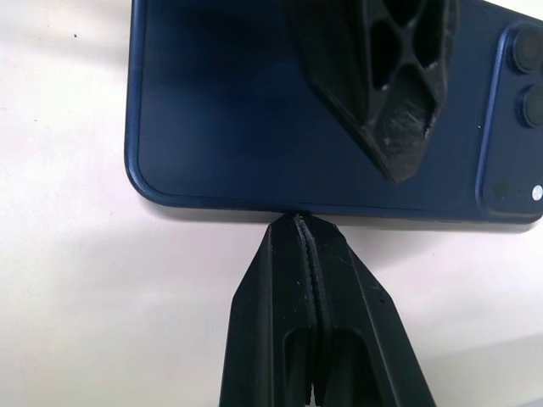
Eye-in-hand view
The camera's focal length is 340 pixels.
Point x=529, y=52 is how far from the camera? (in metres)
0.129 metres

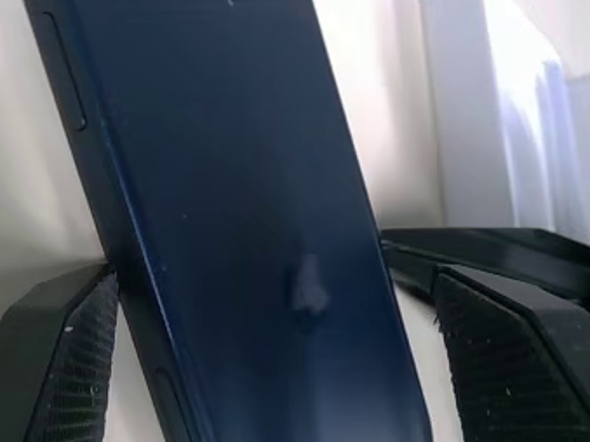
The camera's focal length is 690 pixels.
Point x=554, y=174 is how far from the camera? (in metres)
0.269 metres

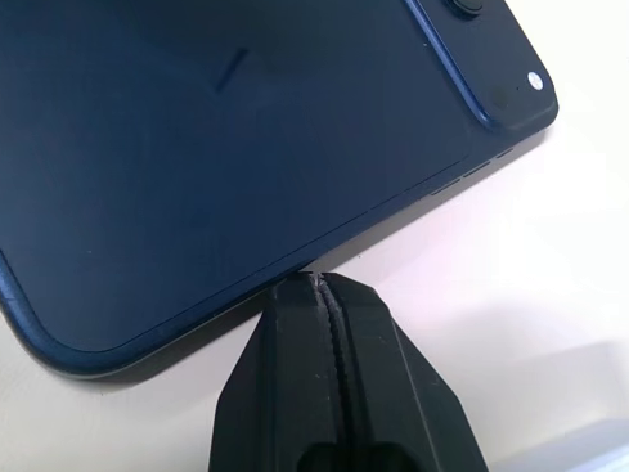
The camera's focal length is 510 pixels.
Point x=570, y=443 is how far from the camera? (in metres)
0.117 metres

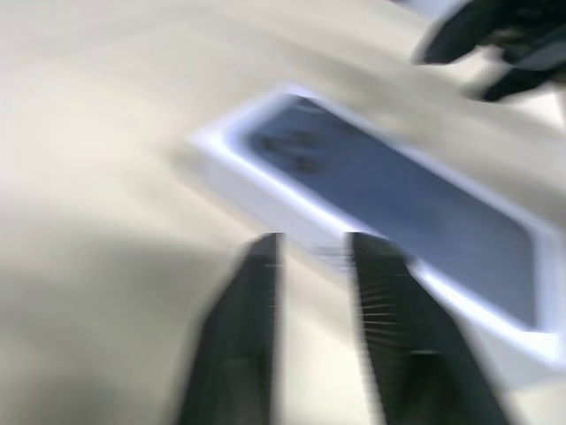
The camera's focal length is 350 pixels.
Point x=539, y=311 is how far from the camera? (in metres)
0.139 metres

